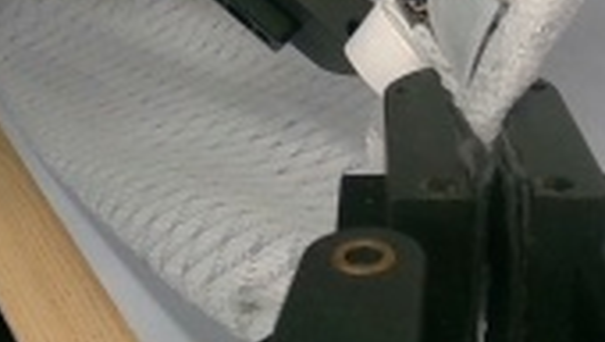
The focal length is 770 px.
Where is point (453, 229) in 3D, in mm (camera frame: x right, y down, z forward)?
(15, 6, 78)

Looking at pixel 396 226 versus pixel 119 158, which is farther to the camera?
pixel 119 158

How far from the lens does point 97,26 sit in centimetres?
22.5

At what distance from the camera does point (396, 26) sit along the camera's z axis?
10.6 cm

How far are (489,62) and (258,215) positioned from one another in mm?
93

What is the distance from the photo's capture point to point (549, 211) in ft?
0.24

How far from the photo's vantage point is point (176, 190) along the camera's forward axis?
0.623 ft

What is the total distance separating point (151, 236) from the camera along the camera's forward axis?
0.19 meters

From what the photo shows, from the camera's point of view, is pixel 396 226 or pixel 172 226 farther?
pixel 172 226

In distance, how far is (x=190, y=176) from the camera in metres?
0.19

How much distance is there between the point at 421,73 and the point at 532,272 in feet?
0.12

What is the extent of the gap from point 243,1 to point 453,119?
0.166ft

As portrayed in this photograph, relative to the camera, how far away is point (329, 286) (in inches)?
2.66

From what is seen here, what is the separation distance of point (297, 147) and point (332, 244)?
114 mm

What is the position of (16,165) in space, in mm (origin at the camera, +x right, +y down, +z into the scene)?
(-81, -2, 233)

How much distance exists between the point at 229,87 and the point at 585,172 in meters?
0.14

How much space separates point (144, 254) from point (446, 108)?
112 millimetres

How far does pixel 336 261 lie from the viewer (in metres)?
0.07

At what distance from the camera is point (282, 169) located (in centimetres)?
18.5

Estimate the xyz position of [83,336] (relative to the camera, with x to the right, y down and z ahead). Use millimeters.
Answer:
(-53, 40, 205)
